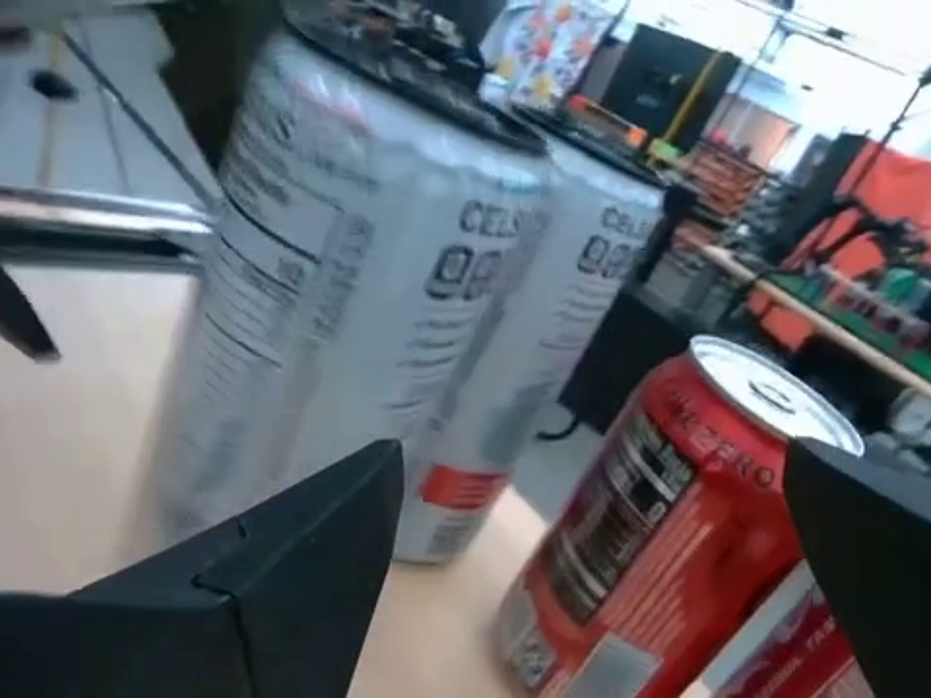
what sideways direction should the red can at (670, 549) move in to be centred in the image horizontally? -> Left
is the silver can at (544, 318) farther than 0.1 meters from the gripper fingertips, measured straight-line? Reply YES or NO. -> NO
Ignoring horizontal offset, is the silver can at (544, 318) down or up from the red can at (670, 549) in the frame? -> Up
